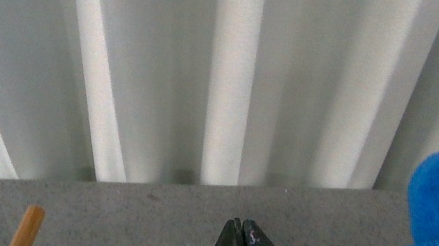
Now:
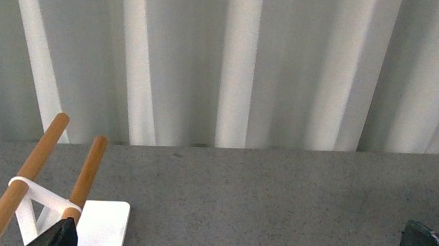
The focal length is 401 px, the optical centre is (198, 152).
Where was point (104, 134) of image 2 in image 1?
[64, 165]
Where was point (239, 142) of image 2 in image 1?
[231, 178]
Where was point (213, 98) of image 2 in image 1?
[198, 126]
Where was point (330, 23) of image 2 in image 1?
[351, 35]
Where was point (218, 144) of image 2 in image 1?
[205, 181]
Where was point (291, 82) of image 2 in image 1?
[297, 107]
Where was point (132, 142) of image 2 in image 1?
[98, 178]
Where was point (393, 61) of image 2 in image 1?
[427, 82]
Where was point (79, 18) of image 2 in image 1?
[18, 27]
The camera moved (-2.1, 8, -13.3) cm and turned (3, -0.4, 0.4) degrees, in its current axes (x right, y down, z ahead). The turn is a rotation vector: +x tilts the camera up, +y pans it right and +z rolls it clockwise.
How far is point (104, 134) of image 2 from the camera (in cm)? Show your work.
Match in image 1: (64, 165)
Lens distortion: small
Without the rotation = (64, 165) rotated by (-3, 0.4, -0.4) degrees = (67, 187)
Parallax in y = 187 - 134 = 53 px
Pixels from centre = 187 - 152 = 35 px
Depth = (focal length * move down - pixels from centre * move ahead) / parallax = (401 * 8 - 35 * (-13.3)) / 53 = (3208 - (-465.5)) / 53 = 3673.5 / 53 = 69.3 cm
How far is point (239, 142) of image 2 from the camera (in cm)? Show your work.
Match in image 1: (231, 178)
Lens distortion: small
Without the rotation = (231, 178) rotated by (-3, 0.4, -0.4) degrees = (234, 199)
Parallax in y = 199 - 142 = 57 px
Pixels from centre = 199 - 152 = 47 px
Depth = (focal length * move down - pixels from centre * move ahead) / parallax = (401 * 8 - 47 * (-13.3)) / 57 = (3208 - (-625.1)) / 57 = 3833.1 / 57 = 67.2 cm
